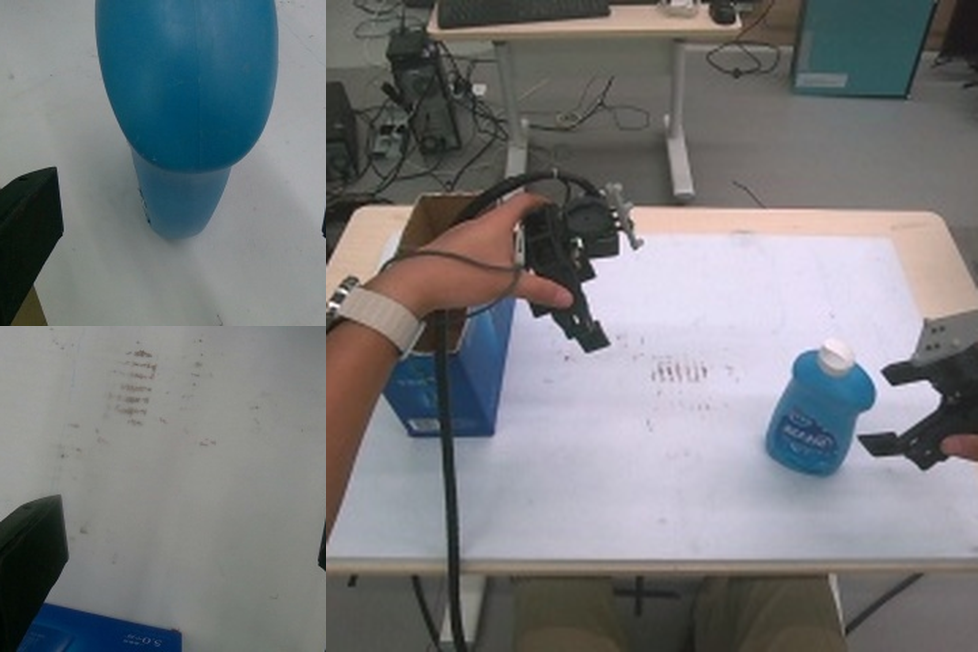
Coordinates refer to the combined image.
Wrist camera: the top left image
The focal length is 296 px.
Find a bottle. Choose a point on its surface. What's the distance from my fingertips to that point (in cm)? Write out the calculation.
Where the fingertips would meet: at (187, 179), depth ≈ 11.2 cm
Bottle: at (185, 102), depth ≈ 7.3 cm
Ahead = object depth - fingertip depth = 7.3 - 11.2 = -3.9 cm
Right of the fingertips ≈ -0.4 cm
Down from the fingertips ≈ -2.1 cm
Distance = √(ahead² + right² + down²) = √((-3.9)² + (-0.4)² + (-2.1)²) = 4.4 cm
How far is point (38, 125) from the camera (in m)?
0.26
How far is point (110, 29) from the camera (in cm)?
7.5
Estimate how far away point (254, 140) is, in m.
0.08
